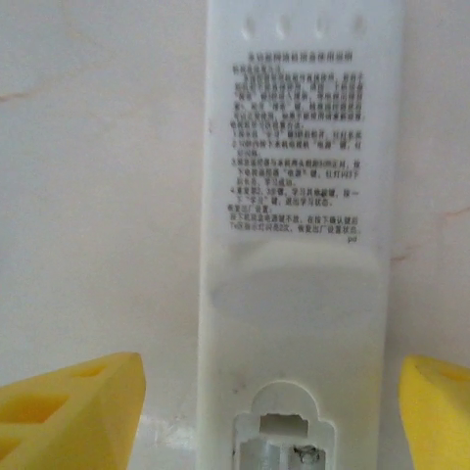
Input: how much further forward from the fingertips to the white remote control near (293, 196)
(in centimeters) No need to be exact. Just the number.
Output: 2
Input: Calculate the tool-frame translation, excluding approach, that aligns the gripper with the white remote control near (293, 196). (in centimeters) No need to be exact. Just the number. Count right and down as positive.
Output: (1, -4)
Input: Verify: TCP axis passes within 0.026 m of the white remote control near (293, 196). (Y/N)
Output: N
